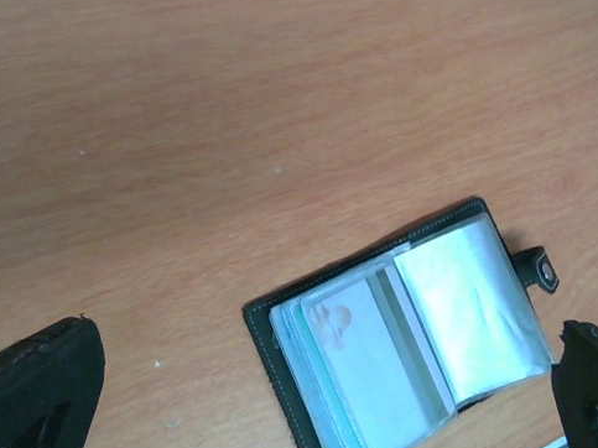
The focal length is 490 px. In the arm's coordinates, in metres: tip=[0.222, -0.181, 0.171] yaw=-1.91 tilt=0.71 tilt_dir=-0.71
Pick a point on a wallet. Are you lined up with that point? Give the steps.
Wallet: pixel (400, 334)
Going straight down, the gripper lands at: (233, 302)
Gap right in the picture ≈ 0.086 m
Gap up in the picture ≈ -0.016 m
Picture right, in the arm's axes = (cos(yaw), sin(yaw)) = (cos(-1.91), sin(-1.91)) = (-0.333, -0.943)
Picture up, in the arm's axes = (-sin(yaw), cos(yaw)) = (0.943, -0.333)
Move = gap right × picture right + gap up × picture up = 0.086 × (-0.333, -0.943) + (-0.016) × (0.943, -0.333) = (-0.044, -0.076) m
New position = tip + move = (0.222, -0.181) + (-0.044, -0.076) = (0.178, -0.257) m
Length of the move = √((-0.044)² + (-0.076)²) = 0.088 m
Lined up (within 0.02 m)? 0.088 ≥ 0.02, so no
